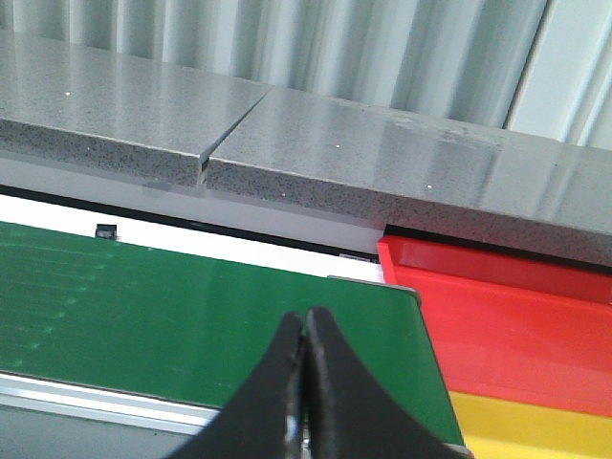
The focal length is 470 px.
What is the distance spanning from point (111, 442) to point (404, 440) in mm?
240

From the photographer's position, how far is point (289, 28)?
105.5 centimetres

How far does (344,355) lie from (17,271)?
304mm

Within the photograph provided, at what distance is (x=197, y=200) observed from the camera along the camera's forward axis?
554 mm

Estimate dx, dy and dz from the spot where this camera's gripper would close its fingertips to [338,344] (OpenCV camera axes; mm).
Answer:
(4, -7, -23)

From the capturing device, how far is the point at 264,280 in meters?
0.361

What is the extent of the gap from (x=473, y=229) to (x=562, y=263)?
0.122 meters

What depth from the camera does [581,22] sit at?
3.114 ft

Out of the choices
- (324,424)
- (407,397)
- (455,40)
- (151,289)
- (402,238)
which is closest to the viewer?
(324,424)

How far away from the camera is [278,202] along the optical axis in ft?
1.765

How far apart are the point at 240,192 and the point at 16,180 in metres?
0.267

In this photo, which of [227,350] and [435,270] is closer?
[227,350]

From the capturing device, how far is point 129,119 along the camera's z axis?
60.1 centimetres

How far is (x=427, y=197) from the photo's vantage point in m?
0.532

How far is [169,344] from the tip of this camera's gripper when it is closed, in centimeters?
18.8

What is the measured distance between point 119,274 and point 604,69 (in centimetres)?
104.7

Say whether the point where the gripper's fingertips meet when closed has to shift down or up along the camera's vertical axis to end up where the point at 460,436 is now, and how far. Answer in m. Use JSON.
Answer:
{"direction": "down", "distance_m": 0.087}

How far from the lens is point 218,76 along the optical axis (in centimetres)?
102.6

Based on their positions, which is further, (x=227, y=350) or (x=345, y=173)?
(x=345, y=173)

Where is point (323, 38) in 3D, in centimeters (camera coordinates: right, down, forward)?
(4.6, -40.3, 106.0)

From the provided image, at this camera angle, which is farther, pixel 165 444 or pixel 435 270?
pixel 435 270

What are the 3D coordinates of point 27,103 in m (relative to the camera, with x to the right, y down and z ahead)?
(-0.339, -0.141, 0.583)

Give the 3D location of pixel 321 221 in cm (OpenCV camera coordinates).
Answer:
(2.2, 0.3, 55.5)

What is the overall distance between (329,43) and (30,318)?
3.009ft

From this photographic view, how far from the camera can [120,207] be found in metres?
0.566

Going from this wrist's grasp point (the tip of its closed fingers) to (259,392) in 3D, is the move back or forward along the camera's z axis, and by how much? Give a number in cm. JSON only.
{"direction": "back", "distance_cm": 3.9}

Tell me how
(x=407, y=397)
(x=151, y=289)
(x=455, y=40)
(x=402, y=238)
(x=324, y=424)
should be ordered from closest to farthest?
(x=324, y=424) → (x=407, y=397) → (x=151, y=289) → (x=402, y=238) → (x=455, y=40)
